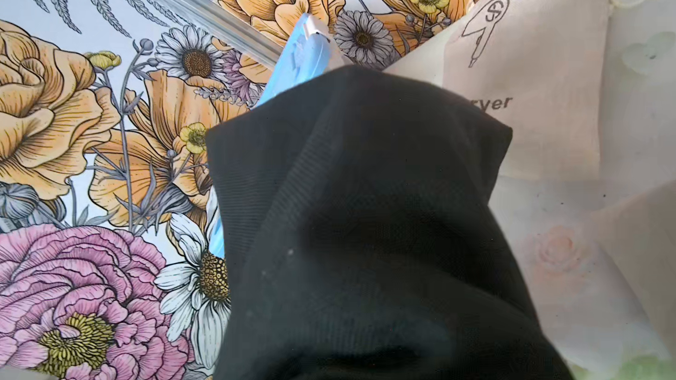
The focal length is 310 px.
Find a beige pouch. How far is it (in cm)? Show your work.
Pixel: (525, 49)
Endpoints: (443, 55), (602, 65)
Apparent size = √((602 - 443)² + (65 - 55)²) = 159 px
Real size ≈ 13.6 cm
Distance from the camera = focal length × real size / apparent size = 310 × 13.6 / 159 = 26.5 cm
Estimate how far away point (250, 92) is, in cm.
67.0
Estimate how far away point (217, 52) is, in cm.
63.7
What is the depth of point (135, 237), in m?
0.54
